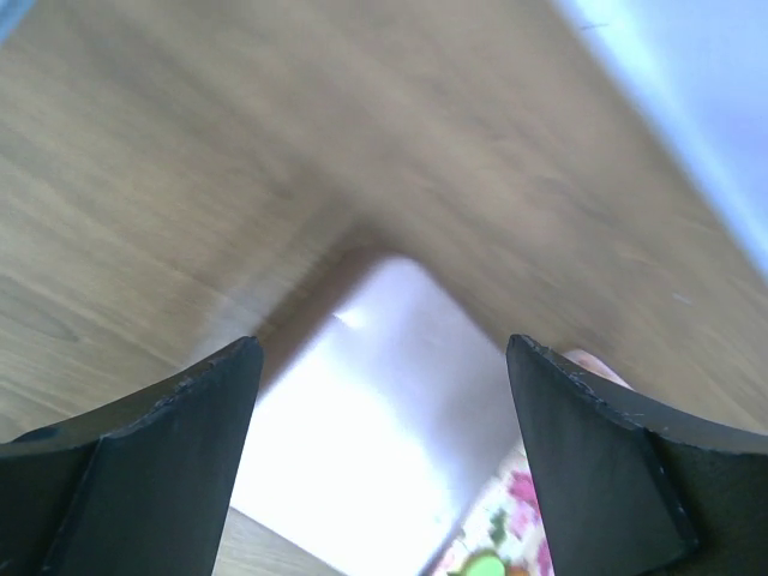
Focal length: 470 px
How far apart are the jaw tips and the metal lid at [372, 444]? ~16.6 cm
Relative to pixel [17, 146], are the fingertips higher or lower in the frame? lower
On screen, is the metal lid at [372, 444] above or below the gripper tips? below
